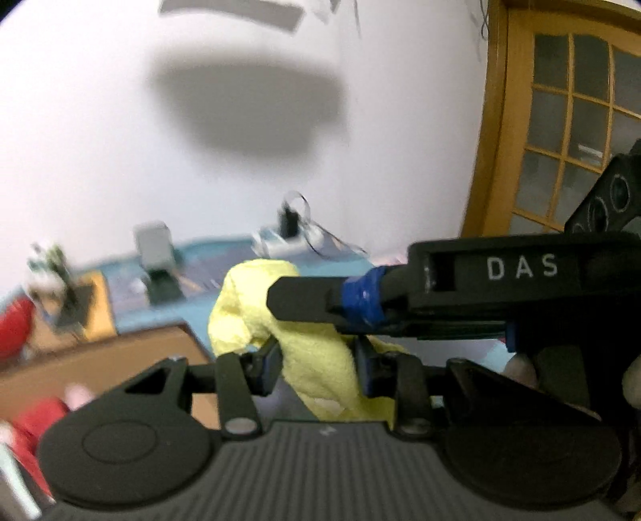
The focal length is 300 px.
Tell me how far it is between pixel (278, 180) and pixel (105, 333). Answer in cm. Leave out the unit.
52.5
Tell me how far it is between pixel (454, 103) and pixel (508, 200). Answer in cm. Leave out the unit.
57.2
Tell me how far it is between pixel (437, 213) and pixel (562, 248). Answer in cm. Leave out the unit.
127.2
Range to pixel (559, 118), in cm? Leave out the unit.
100.3
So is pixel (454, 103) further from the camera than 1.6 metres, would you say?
no
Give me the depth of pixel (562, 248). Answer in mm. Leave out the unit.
56
